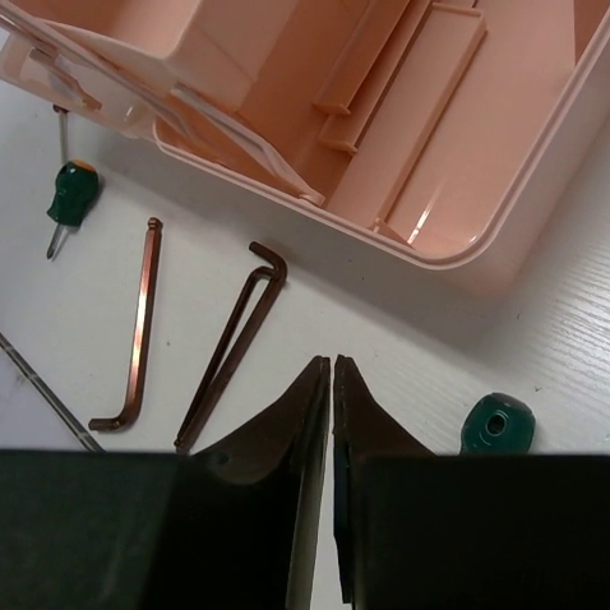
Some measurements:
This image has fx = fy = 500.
1. the stubby green-handled screwdriver at 77,181 less than 20 cm from the end effector fingertips
no
2. fingertips to the brown hex key at 216,379, forward component along the gripper's axis only? Reply in plain English.
It's 10.8 cm.
3. Horizontal alignment with the brown hex key at 216,379 requires moving which way, left or right? Reply in plain English.
The answer is left.
